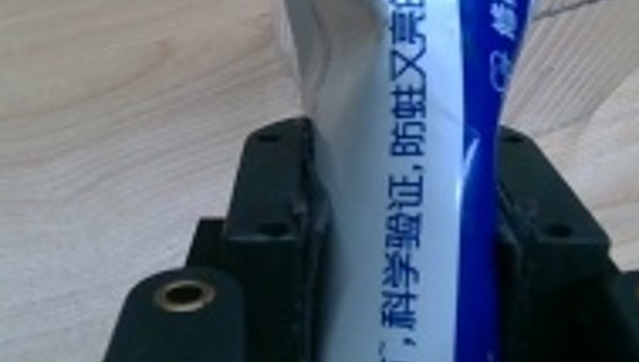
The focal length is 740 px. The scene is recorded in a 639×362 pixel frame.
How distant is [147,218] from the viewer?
0.744 ft

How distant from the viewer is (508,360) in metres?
0.081

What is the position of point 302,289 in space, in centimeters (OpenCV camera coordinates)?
(-0.2, 1.1, 7.9)

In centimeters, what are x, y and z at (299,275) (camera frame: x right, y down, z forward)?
(-0.2, 1.0, 7.8)

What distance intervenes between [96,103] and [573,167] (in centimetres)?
16.4

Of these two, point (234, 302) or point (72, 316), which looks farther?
point (72, 316)

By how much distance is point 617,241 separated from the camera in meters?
0.243

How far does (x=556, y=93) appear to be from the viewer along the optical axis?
225mm

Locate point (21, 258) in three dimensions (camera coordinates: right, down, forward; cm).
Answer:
(-8.7, 2.3, 21.6)

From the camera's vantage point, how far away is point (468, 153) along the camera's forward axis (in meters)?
0.074

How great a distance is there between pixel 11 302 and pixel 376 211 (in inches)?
6.60

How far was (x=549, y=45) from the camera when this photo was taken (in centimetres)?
19.1

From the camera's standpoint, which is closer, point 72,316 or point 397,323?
point 397,323

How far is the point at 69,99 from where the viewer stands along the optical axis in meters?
0.242

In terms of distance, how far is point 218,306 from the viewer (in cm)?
7.1

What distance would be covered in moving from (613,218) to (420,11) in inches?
7.84

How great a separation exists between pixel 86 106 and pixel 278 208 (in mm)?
177

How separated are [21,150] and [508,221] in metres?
0.189

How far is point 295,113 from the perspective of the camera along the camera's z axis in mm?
251

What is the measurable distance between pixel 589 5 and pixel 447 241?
0.125m
